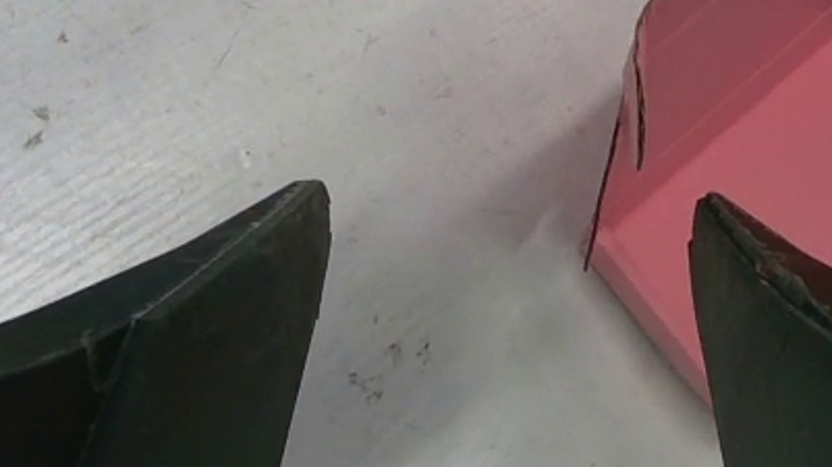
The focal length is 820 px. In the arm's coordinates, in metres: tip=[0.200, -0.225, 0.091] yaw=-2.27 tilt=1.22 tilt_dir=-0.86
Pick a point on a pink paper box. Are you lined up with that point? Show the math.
Pink paper box: at (793, 88)
Going straight down, the gripper lands at: (404, 256)
Offset right in the picture ≈ 0.119 m
Offset up in the picture ≈ 0.058 m
Picture right, in the arm's axes = (cos(yaw), sin(yaw)) = (cos(-2.27), sin(-2.27)) = (-0.644, -0.765)
Picture up, in the arm's axes = (-sin(yaw), cos(yaw)) = (0.765, -0.644)
Move = offset right × picture right + offset up × picture up = 0.119 × (-0.644, -0.765) + 0.058 × (0.765, -0.644) = (-0.032, -0.128) m
New position = tip + move = (0.200, -0.225) + (-0.032, -0.128) = (0.168, -0.353) m
Distance to move = √((-0.032)² + (-0.128)²) = 0.132 m
Lined up (within 0.02 m)? 0.132 ≥ 0.02, so no
